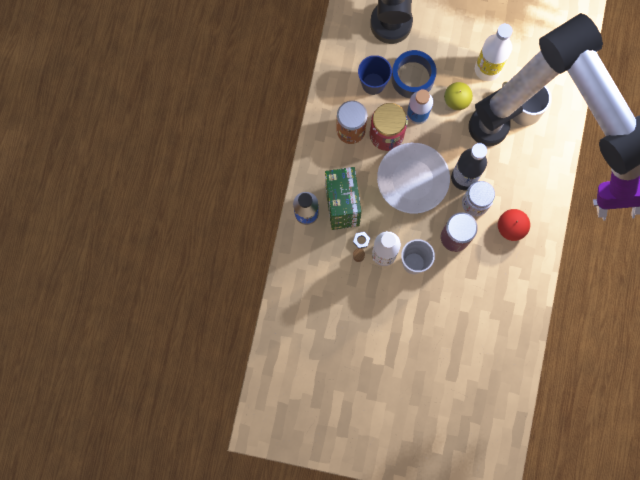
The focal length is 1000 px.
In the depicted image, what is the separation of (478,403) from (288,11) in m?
1.573

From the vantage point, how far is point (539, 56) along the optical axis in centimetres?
171.0

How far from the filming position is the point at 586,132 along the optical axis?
3127 millimetres

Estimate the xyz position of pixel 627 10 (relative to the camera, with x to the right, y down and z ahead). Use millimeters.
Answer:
(984, -734, 3196)

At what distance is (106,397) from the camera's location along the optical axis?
300.0 centimetres

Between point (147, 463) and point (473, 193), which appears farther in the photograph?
point (147, 463)

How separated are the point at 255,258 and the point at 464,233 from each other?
109.2 centimetres

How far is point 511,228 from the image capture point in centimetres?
216.4

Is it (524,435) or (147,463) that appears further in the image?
(147,463)

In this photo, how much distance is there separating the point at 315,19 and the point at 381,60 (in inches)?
40.90

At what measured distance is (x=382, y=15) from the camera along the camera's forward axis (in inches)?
85.08

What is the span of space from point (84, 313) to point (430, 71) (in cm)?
138.5

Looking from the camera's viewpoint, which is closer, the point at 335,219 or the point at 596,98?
the point at 596,98

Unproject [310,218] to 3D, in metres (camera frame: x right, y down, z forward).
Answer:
(-0.021, -0.047, 2.169)

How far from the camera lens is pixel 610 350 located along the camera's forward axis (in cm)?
300.9

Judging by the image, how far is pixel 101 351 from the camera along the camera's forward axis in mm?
3024

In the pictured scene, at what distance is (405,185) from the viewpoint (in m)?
2.242
